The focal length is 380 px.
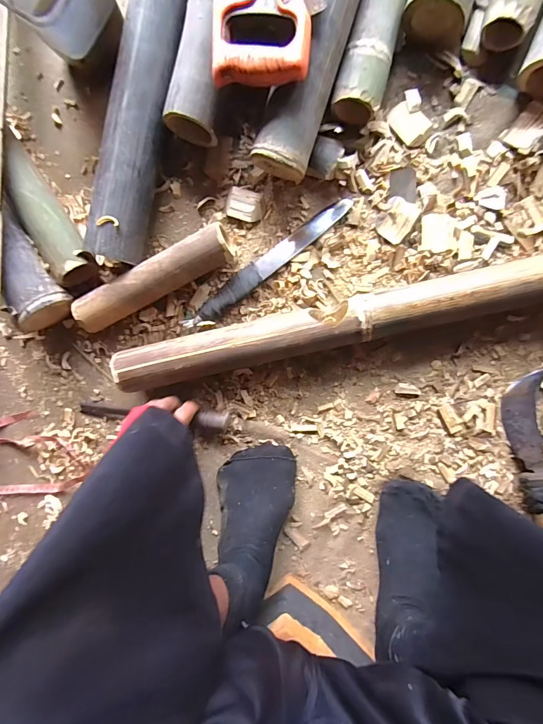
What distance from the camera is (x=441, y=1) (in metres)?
0.43

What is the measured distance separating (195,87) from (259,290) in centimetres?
25.5

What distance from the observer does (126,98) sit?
469mm

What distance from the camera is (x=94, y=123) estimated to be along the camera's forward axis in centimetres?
54.7

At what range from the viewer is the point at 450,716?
251mm

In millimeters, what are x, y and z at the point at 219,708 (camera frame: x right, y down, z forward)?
(-33, 222, 243)

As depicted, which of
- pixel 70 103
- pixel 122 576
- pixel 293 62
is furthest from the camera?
pixel 70 103

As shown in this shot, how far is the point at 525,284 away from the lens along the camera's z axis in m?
0.44

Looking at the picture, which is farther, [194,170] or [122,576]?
[194,170]

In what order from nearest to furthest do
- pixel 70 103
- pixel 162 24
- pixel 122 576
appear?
pixel 122 576 → pixel 162 24 → pixel 70 103

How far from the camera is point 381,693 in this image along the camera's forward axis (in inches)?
12.36

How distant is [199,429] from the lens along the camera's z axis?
0.56 metres

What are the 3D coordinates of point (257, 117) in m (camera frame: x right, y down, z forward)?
(-0.019, -0.328, 0.508)

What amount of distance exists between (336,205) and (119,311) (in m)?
0.34

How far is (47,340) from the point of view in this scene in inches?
22.89

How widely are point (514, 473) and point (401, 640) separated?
26.0 centimetres

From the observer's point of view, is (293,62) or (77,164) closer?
(293,62)

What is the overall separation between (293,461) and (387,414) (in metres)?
0.15

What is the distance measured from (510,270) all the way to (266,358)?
0.32 meters

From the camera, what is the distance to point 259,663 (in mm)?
305

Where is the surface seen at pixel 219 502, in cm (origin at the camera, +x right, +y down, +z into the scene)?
(-7.6, 20.7, 55.9)

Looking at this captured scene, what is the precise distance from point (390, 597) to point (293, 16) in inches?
26.70

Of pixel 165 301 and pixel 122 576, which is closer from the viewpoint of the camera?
pixel 122 576
